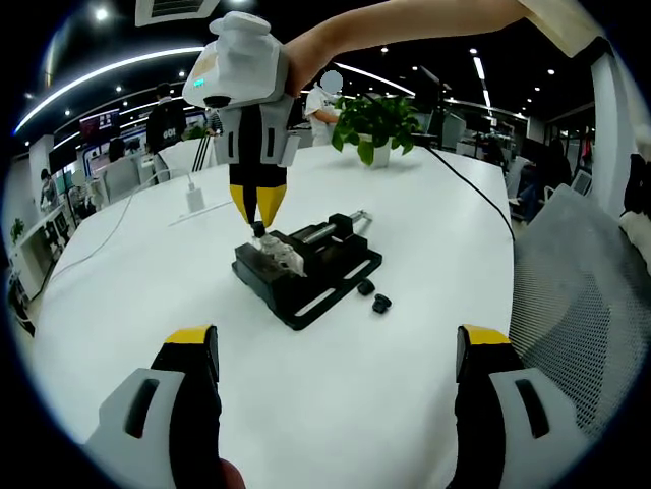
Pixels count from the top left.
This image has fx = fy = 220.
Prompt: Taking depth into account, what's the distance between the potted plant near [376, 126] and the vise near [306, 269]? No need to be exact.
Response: 64 centimeters

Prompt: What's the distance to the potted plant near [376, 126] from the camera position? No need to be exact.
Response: 67 centimeters

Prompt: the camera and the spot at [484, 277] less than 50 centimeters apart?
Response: yes

